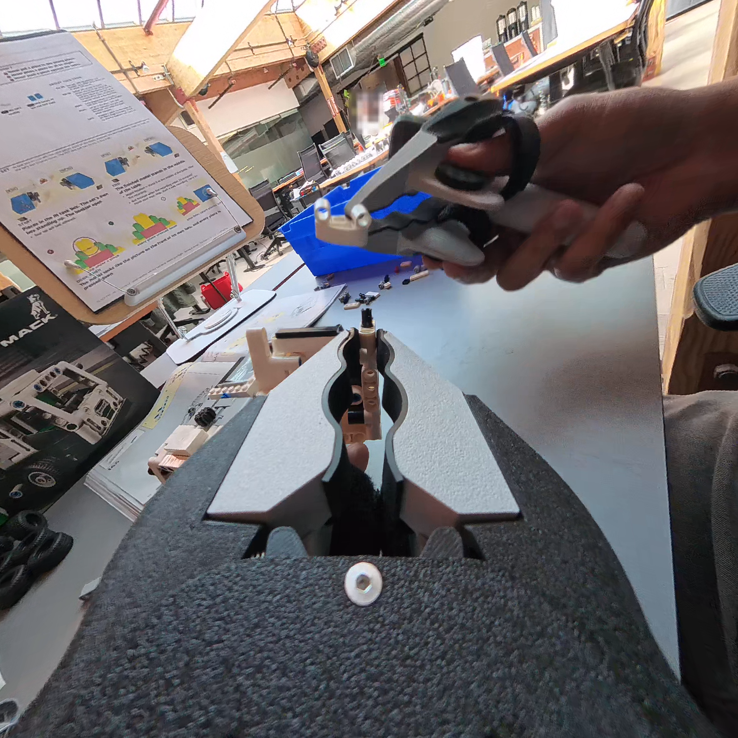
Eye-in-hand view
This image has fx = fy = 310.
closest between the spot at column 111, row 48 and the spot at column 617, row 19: the spot at column 617, row 19
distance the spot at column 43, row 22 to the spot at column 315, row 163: 4.12m
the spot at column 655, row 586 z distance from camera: 0.12m
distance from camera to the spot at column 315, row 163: 4.82m
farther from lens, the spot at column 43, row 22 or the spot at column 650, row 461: the spot at column 43, row 22
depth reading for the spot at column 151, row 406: 0.44m
